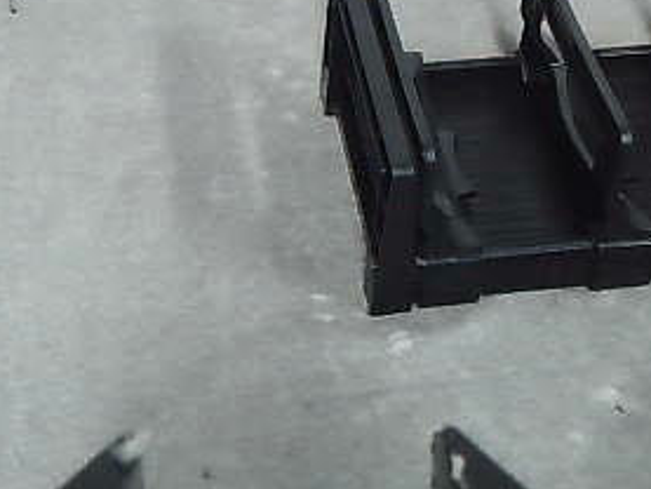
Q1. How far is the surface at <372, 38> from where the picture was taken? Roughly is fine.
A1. 0.38 meters

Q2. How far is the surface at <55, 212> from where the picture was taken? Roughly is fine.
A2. 0.42 meters

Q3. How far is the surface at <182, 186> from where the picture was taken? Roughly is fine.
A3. 0.43 meters

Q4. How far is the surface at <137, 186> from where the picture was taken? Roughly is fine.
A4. 0.43 meters

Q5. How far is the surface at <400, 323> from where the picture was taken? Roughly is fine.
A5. 0.40 meters

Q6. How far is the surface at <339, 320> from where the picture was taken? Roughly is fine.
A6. 0.40 meters

